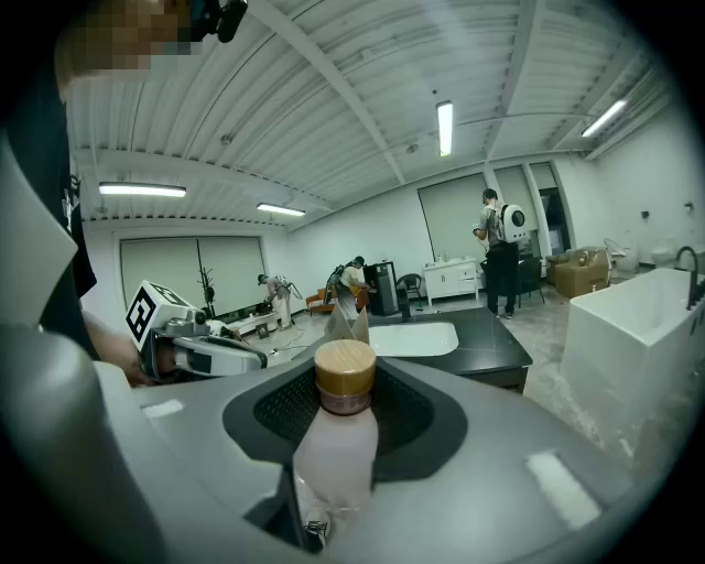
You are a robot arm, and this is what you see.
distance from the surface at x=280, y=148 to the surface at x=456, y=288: 3.64 metres
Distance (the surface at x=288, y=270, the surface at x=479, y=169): 5.62 metres
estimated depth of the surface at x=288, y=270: 4.90 metres
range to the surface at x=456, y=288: 2.83 metres
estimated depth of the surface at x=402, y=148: 2.27 metres
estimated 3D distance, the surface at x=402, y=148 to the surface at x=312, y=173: 1.59 metres
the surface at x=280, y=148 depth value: 1.76 metres
